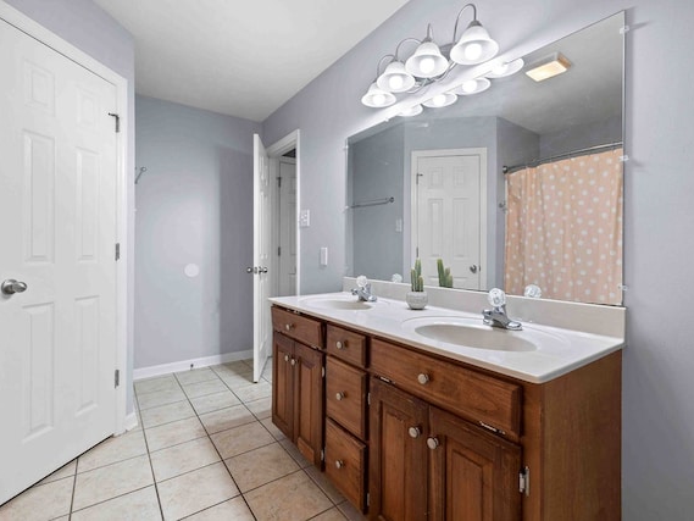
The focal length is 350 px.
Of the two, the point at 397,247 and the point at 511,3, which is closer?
the point at 511,3

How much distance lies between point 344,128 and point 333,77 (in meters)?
0.44

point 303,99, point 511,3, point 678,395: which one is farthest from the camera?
point 303,99

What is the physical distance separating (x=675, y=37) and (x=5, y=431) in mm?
2801

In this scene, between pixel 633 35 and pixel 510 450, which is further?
pixel 633 35

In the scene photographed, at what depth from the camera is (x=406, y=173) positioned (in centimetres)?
191

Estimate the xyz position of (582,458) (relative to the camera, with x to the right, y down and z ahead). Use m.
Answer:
(0.63, 0.52, 0.91)

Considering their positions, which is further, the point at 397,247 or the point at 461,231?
the point at 397,247

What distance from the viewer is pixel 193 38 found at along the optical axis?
219 centimetres

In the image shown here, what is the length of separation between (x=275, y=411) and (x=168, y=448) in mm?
592

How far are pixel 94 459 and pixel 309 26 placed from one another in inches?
104

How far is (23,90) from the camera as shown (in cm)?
156

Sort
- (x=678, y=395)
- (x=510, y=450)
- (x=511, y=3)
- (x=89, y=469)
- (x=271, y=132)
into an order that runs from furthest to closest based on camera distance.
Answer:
(x=271, y=132) → (x=89, y=469) → (x=511, y=3) → (x=678, y=395) → (x=510, y=450)

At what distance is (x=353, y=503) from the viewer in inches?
52.6

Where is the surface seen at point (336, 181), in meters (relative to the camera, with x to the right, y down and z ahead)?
(-0.07, -0.56, 2.44)

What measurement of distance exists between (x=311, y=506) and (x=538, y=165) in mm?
1667

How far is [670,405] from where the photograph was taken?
3.24ft

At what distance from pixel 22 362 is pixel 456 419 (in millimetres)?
1838

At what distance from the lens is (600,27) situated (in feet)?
3.69

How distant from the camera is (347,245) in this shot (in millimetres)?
2358

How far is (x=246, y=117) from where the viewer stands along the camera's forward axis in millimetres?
3505

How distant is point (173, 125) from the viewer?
3.13 m

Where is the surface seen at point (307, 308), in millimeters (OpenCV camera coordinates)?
(-188, 231, 1692)
